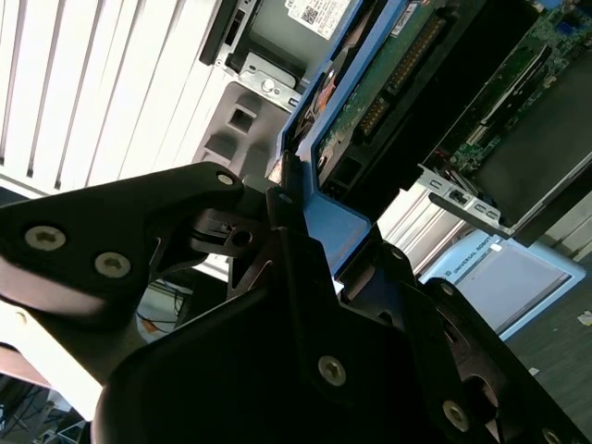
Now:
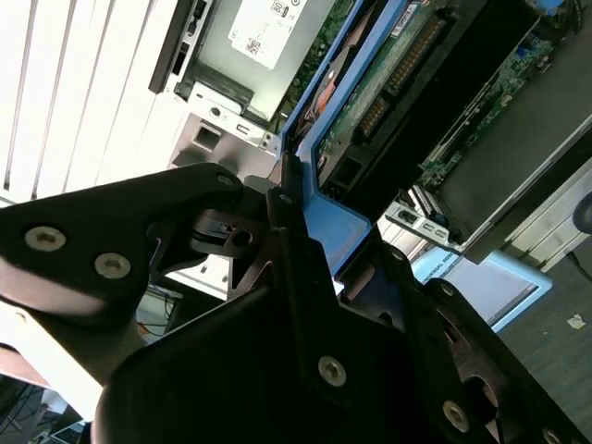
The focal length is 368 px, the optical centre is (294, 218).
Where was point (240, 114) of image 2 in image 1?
[294, 87]
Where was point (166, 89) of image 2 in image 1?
[217, 60]
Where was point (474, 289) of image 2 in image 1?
[506, 279]
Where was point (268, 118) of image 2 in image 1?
hidden
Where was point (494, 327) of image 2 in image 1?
[523, 319]
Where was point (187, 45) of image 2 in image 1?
[242, 13]
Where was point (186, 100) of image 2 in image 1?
[238, 72]
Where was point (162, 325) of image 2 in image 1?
[170, 321]
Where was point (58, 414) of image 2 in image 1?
[64, 412]
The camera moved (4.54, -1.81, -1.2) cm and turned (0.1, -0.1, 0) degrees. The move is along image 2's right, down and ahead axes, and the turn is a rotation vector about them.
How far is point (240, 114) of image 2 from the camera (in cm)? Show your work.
Same point in image 1: (294, 87)
Lens distortion: small
Corrected for the turn = (294, 87) rotated by (-0.1, 0.1, 0) degrees = (295, 88)
Parallax in x = 295 - 240 = 55 px
Pixels from centre = 295 - 294 = 1 px
Depth = (focal length * move right - pixels from centre * move ahead) / parallax = (368 * 4.54 - 1 * (-1.2)) / 55 = (1670.72 - (-1.2)) / 55 = 1671.92 / 55 = 30.4 cm
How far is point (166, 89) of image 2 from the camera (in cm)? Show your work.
Same point in image 1: (217, 60)
Lens distortion: small
Corrected for the turn = (217, 60) rotated by (-0.1, 0.1, 0) degrees = (218, 61)
Parallax in x = 218 - 166 = 52 px
Pixels from centre = 218 - 294 = -76 px
Depth = (focal length * move right - pixels from centre * move ahead) / parallax = (368 * 4.54 - (-76) * (-1.2)) / 52 = (1670.72 - 91.2) / 52 = 1579.52 / 52 = 30.4 cm
